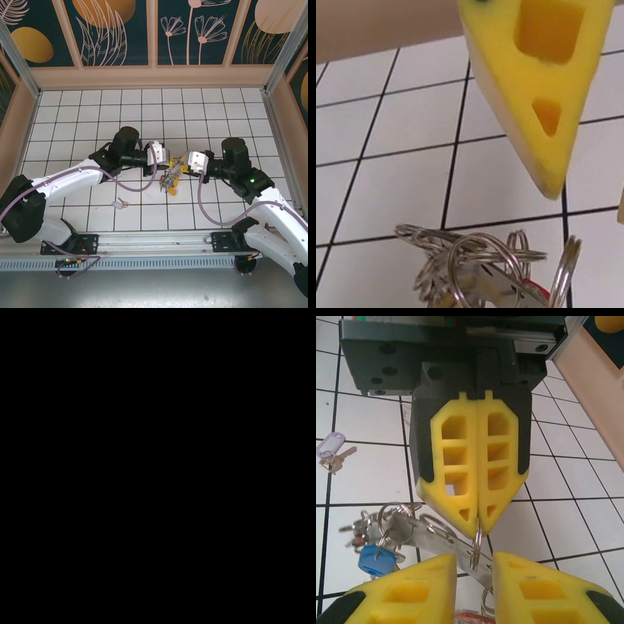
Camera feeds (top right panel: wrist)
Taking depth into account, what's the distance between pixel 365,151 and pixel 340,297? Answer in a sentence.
The distance from pixel 365,151 to pixel 340,297 is 16.2 cm.
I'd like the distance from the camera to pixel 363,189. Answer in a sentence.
The z-distance from the camera to pixel 363,189 is 44.6 cm.
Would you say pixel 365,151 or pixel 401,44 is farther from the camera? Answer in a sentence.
Of pixel 365,151 and pixel 401,44, the more distant from the viewpoint is pixel 401,44.
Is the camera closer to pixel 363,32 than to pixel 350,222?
no
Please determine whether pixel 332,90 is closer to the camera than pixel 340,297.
no
